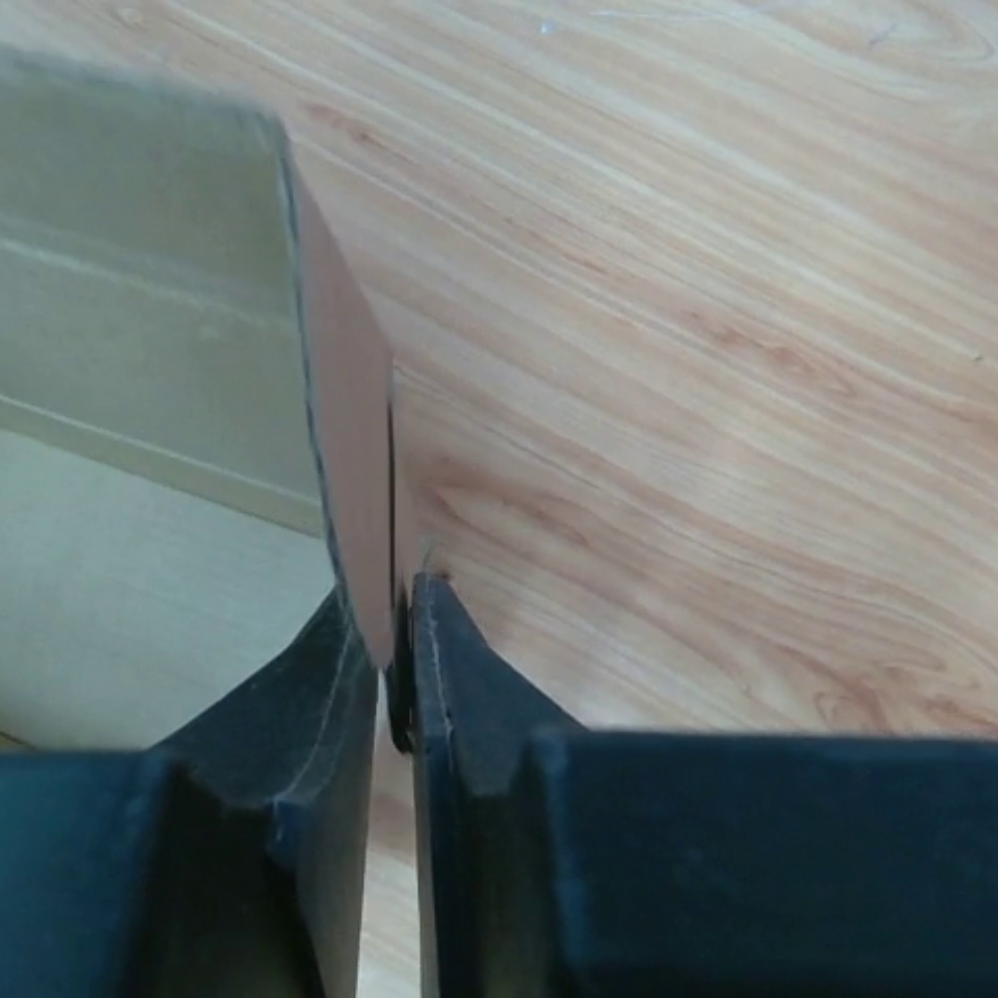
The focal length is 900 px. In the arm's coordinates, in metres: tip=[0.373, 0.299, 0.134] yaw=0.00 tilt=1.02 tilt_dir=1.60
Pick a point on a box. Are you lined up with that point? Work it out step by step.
Box: at (48, 500)
Spot straight below the gripper: (399, 609)
Offset right in the image ≈ -0.103 m
Offset up in the image ≈ 0.032 m
Image right, in the arm's axes = (cos(yaw), sin(yaw)) = (cos(0.00), sin(0.00)) = (1.000, 0.000)
Image up, in the arm's axes = (-sin(yaw), cos(yaw)) = (0.000, 1.000)
Move = offset right * image right + offset up * image up = -0.103 * (1.000, 0.000) + 0.032 * (0.000, 1.000) = (-0.103, 0.032) m
Target = tip + move = (0.373, 0.299) + (-0.103, 0.032) = (0.270, 0.331) m
Distance to move = sqrt((-0.103)^2 + 0.032^2) = 0.108 m
Lined up (within 0.02 m)? 0.108 >= 0.02, so no
